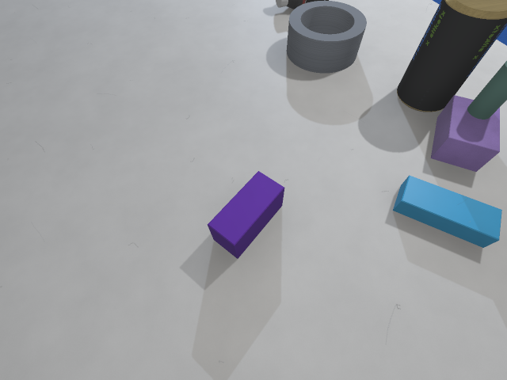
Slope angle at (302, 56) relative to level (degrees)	90
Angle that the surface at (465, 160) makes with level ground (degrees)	90
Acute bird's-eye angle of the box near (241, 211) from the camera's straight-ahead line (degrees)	41
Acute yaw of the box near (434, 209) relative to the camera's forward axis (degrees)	59
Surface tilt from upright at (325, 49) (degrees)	0
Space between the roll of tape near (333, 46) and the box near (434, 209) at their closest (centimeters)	20.3
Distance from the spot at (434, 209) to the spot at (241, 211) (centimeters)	18.4
